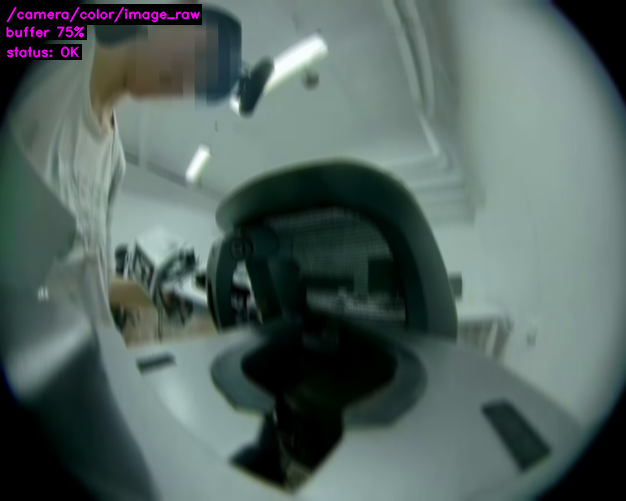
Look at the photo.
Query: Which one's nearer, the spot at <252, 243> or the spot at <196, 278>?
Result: From the camera's viewpoint, the closer of the spot at <252, 243> and the spot at <196, 278> is the spot at <252, 243>.
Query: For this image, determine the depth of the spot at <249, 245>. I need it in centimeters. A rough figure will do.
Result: From the viewpoint of this photo, the spot at <249, 245> is 12 centimeters away.
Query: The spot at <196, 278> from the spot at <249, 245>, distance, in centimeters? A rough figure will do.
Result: distance from the spot at <196, 278> to the spot at <249, 245> is roughly 17 centimeters
